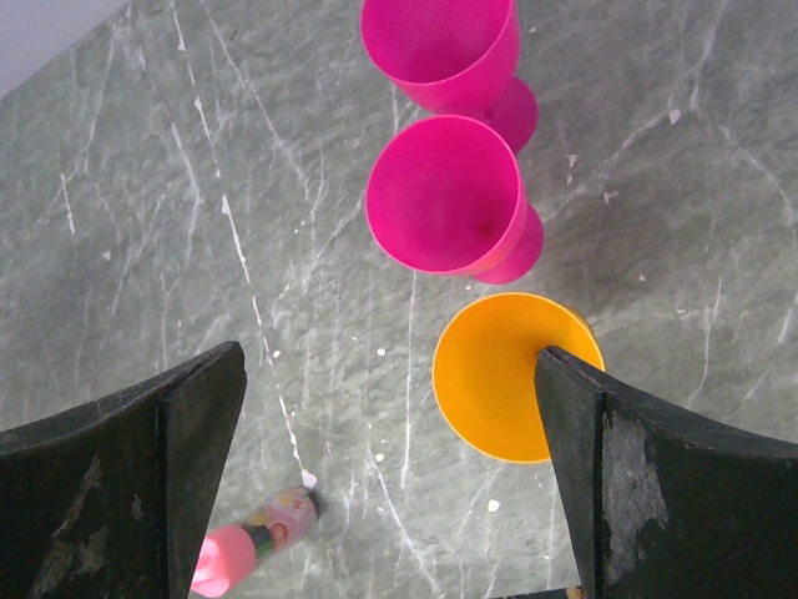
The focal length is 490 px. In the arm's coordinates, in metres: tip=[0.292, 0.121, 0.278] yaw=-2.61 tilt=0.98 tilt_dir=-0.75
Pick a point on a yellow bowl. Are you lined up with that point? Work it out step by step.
Yellow bowl: at (489, 346)
Going straight down, the gripper lands at: (494, 335)
Error right in the picture ~ -0.004 m
Error up in the picture ~ -0.006 m
Picture right, in the arm's axes = (cos(yaw), sin(yaw)) = (cos(-2.61), sin(-2.61)) = (-0.862, -0.507)
Picture up, in the arm's axes = (-sin(yaw), cos(yaw)) = (0.507, -0.862)
Move = error right * picture right + error up * picture up = -0.004 * (-0.862, -0.507) + (-0.006) * (0.507, -0.862) = (0.000, 0.007) m
New position = tip + move = (0.292, 0.121) + (0.000, 0.007) = (0.292, 0.128) m
Length of the move = sqrt(0.000**2 + 0.007**2) = 0.007 m
Lined up (within 0.02 m)? 0.007 < 0.02, so yes
